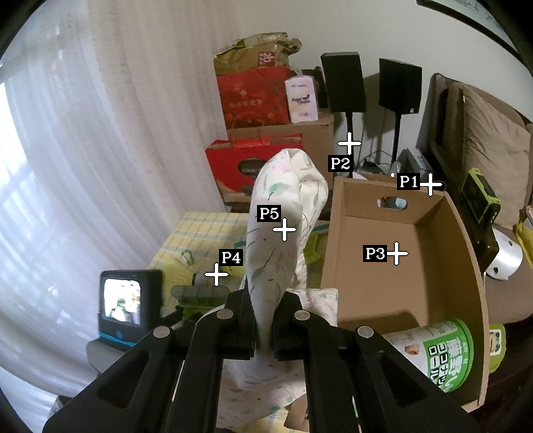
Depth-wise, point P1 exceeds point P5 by 55.4 cm.
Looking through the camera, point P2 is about 77.2 cm away.
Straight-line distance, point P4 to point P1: 86.1 cm.
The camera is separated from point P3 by 30.4 cm.
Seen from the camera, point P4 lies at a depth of 35.7 cm.
